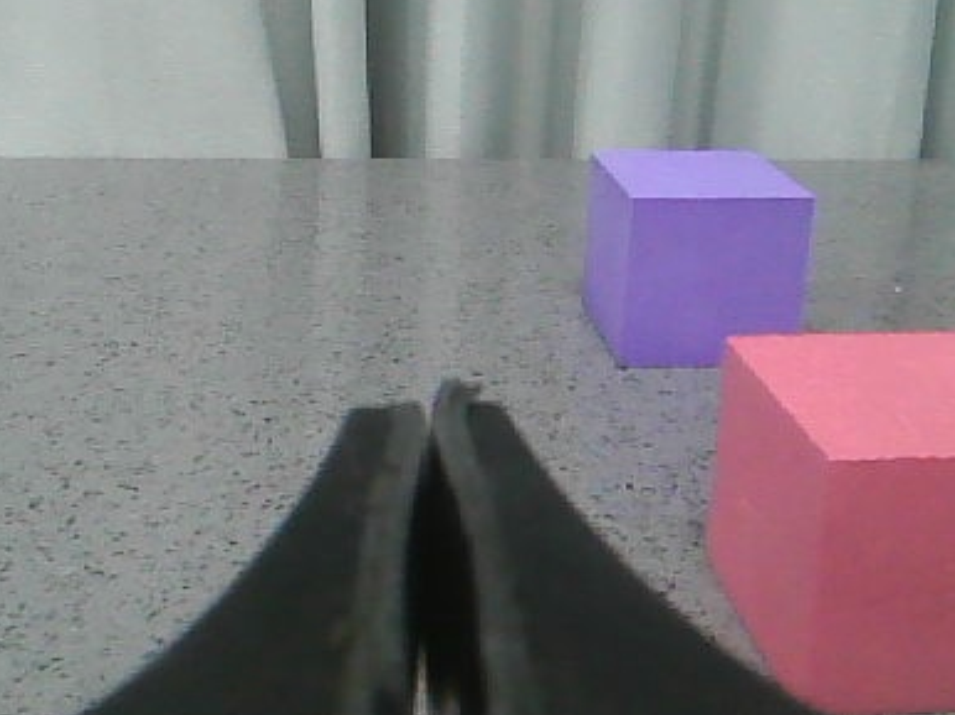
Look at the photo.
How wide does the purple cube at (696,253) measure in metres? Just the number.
0.081

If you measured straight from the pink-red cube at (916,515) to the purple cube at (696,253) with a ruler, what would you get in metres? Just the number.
0.168

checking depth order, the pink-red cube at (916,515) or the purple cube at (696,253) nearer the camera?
pink-red cube

